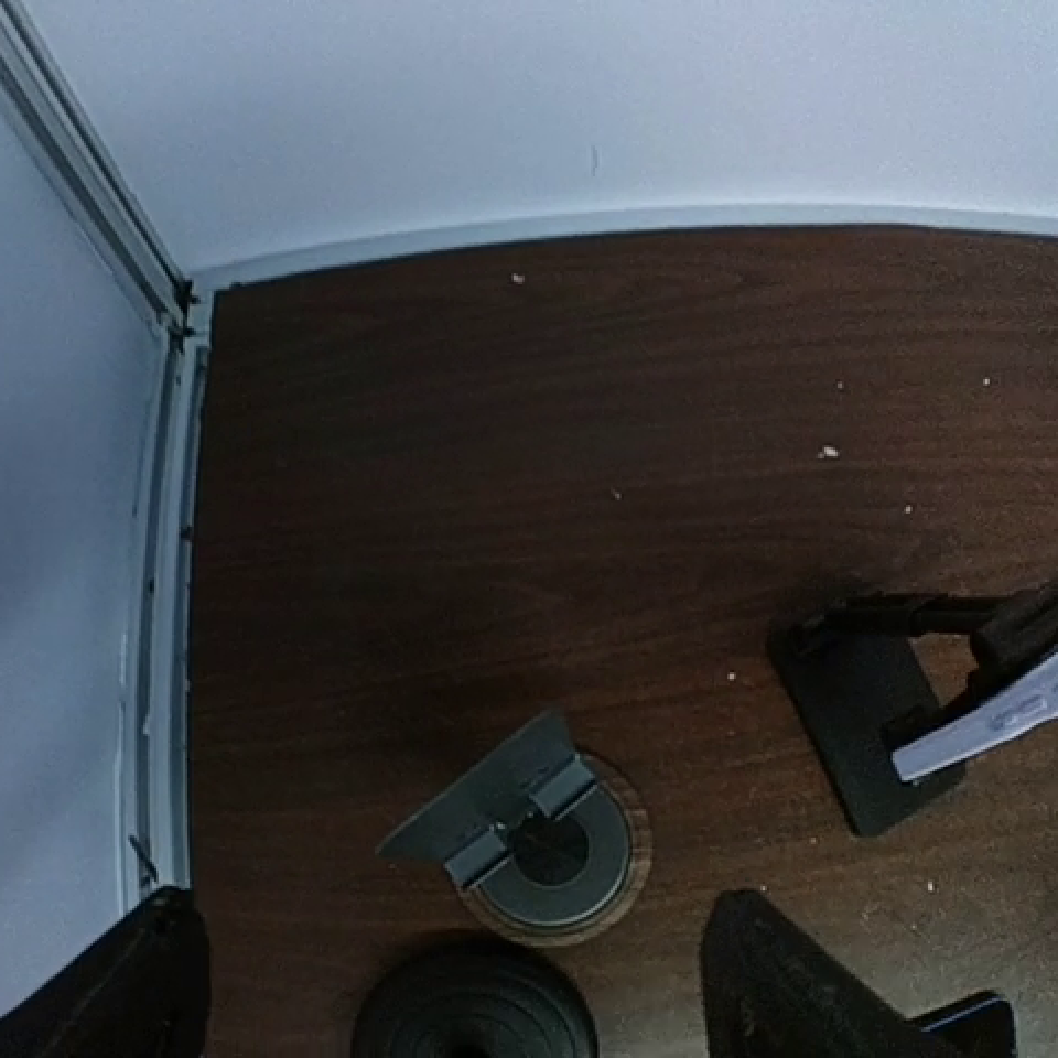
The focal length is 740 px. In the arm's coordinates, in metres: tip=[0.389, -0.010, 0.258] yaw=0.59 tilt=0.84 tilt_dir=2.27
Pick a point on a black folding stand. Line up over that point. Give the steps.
Black folding stand: pixel (847, 662)
Spot straight below the gripper: (521, 880)
Gap right in the image ~ 0.164 m
Gap up in the image ~ 0.091 m
Image right, in the arm's axes = (cos(yaw), sin(yaw)) = (cos(0.59), sin(0.59)) = (0.831, 0.556)
Image up, in the arm's axes = (-sin(yaw), cos(yaw)) = (-0.556, 0.831)
Move = gap right * image right + gap up * image up = 0.164 * (0.831, 0.556) + 0.091 * (-0.556, 0.831) = (0.086, 0.167) m
Target = tip + move = (0.389, -0.010) + (0.086, 0.167) = (0.475, 0.157) m
Length of the move = sqrt(0.086**2 + 0.167**2) = 0.188 m
Lined up before the move (within 0.02 m)? 0.188 >= 0.02, so no
